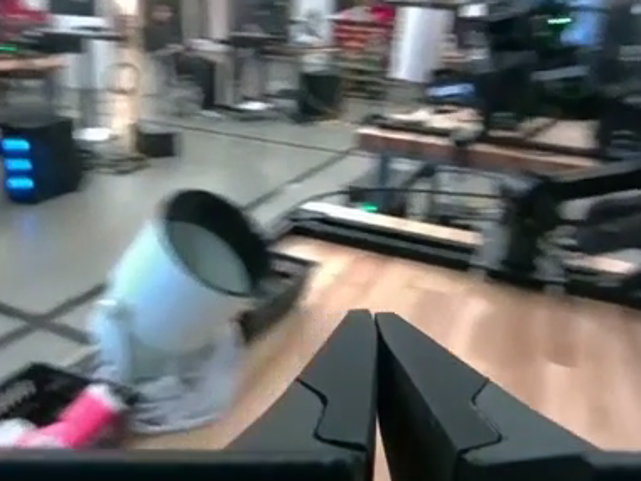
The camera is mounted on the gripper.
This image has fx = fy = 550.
more distant: pixel column 267, row 281 or pixel column 505, row 365 = pixel column 505, row 365
pixel column 22, row 373-pixel column 258, row 186 closer to camera = pixel column 22, row 373
farther target (pixel column 37, row 53, pixel column 112, row 385) = pixel column 37, row 53
